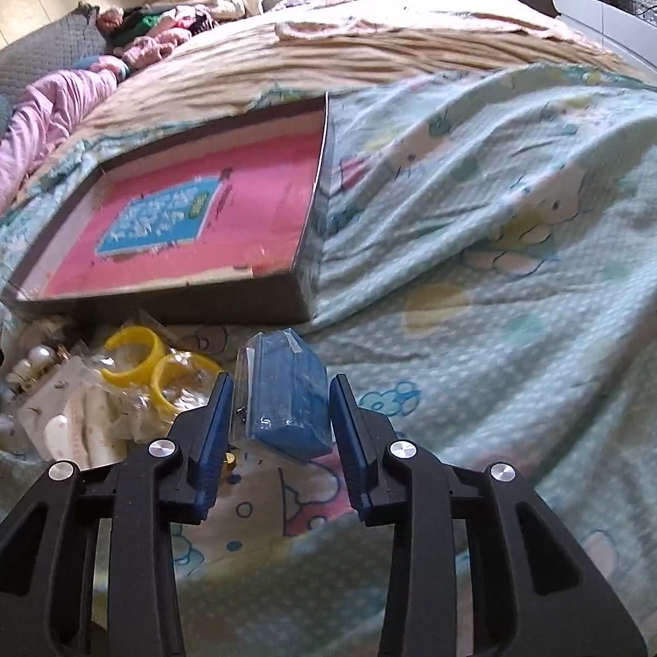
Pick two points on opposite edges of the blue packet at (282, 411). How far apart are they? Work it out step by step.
Physical size ≈ 4.5 cm
Opposite edges: (276, 330), (286, 456)
Size in the image = √((286 - 276)² + (456 - 330)²) = 126 px
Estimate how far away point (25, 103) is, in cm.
67.7
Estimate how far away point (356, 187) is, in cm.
22.8
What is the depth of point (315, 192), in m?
0.184
